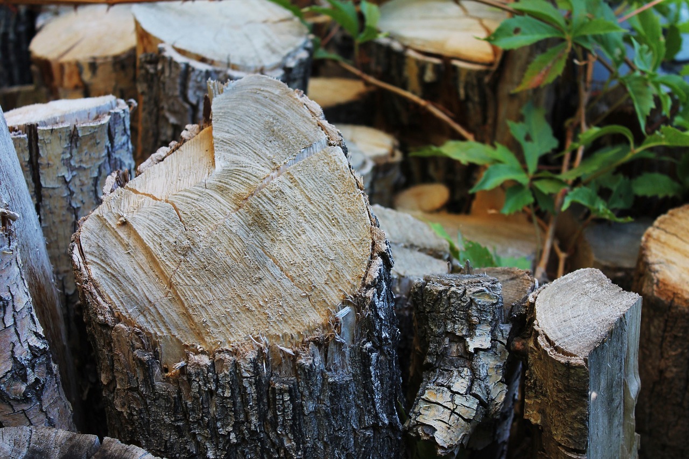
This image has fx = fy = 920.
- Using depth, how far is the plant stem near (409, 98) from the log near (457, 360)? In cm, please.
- around 58.6 cm
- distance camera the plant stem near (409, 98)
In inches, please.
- around 48.5 in
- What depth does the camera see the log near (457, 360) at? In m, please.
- around 0.715 m
